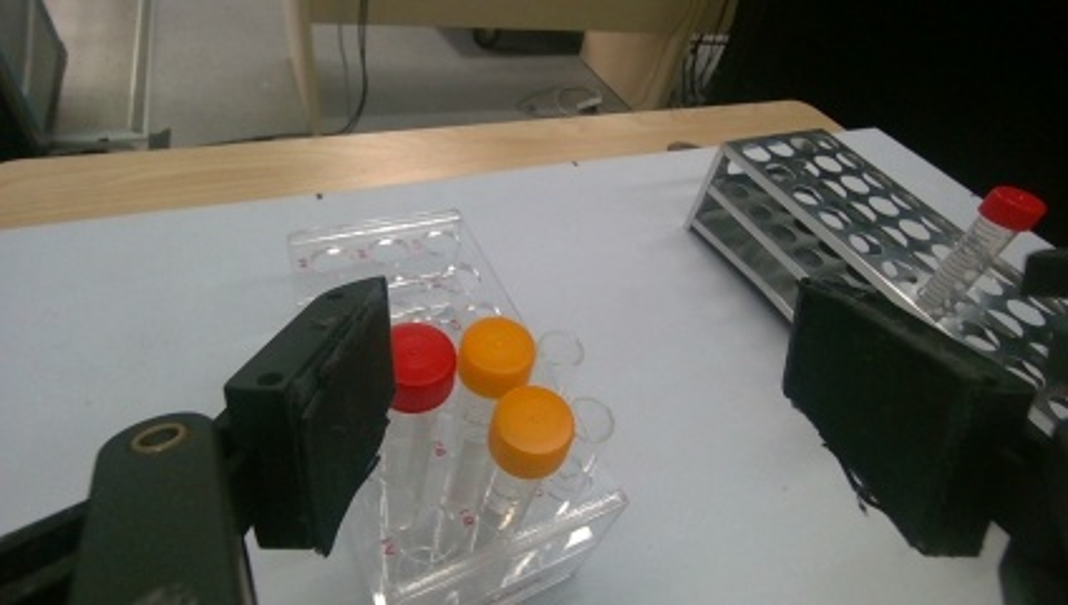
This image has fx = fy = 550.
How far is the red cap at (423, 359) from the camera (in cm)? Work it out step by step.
True span ≈ 2.1 cm
Edges: (423, 326), (423, 412)
Span in pixels = 412 - 326 = 86 px
Distance = focal length × true span / span in pixels = 550 × 2.1 / 86 = 13.4 cm
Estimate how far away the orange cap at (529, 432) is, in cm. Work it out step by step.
True span ≈ 2.2 cm
Edges: (515, 476), (544, 390)
Span in pixels = √((544 - 515)² + (476 - 390)²) = 91 px
Distance = focal length × true span / span in pixels = 550 × 2.2 / 91 = 13.3 cm
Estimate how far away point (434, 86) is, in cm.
190.7
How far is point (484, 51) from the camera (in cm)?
219.3
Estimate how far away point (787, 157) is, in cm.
36.3
